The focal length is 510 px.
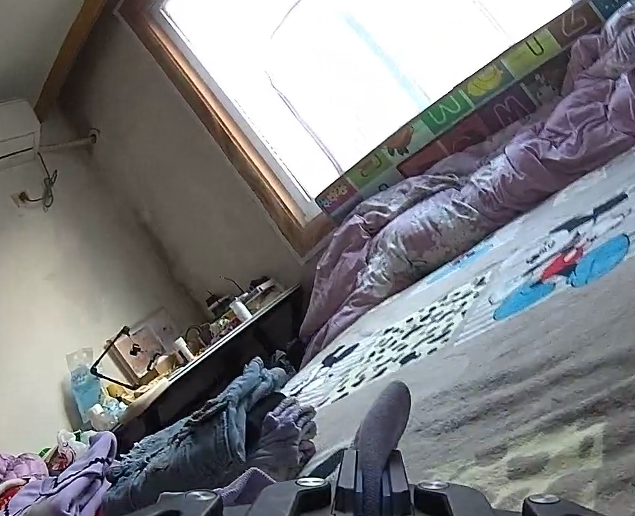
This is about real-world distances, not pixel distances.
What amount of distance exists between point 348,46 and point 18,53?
63.01 inches

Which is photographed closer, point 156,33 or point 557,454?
point 557,454

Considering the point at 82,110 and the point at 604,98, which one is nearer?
the point at 604,98

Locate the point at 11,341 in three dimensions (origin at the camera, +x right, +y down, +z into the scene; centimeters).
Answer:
(-127.7, 28.9, 182.1)

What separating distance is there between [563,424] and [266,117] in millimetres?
1925

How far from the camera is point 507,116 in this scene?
1.469 meters

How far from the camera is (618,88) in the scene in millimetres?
1043

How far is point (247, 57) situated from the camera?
198.5cm

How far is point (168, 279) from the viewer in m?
2.500

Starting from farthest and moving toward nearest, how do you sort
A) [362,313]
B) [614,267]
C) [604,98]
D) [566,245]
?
[362,313] → [604,98] → [566,245] → [614,267]

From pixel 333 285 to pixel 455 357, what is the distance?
115.4cm

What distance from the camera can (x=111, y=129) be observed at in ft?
8.012

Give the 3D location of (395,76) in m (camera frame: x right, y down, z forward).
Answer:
(0.259, -0.645, 1.703)

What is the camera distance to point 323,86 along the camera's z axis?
185.5 centimetres

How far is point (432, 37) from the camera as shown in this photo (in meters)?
1.595

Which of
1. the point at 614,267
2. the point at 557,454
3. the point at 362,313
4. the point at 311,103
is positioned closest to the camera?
the point at 557,454

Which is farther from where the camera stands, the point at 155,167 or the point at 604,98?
the point at 155,167

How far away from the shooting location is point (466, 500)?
0.267 feet

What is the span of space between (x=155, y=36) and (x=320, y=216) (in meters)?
1.172

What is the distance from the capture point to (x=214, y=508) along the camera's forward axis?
8.1cm

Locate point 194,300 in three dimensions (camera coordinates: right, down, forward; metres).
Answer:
(-0.618, 0.201, 2.511)

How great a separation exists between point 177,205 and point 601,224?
2051 millimetres

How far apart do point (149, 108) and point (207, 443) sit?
84.22 inches
